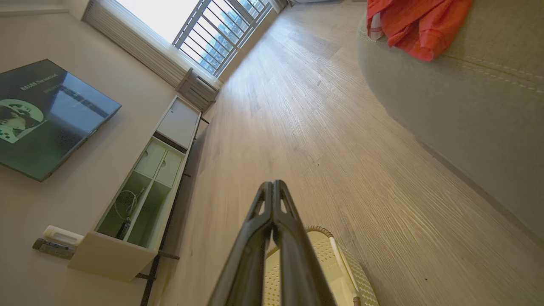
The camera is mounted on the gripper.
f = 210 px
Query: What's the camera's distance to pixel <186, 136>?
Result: 86.7 inches
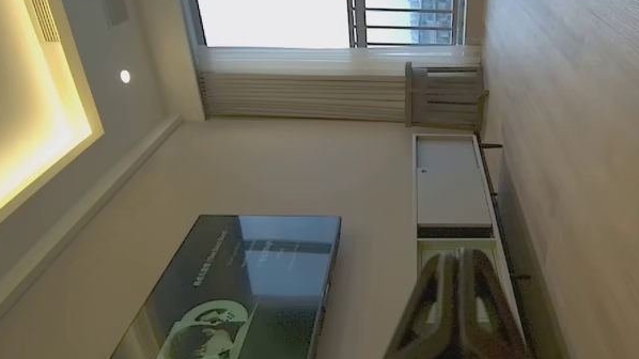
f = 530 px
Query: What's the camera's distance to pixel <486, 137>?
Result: 141.0 inches
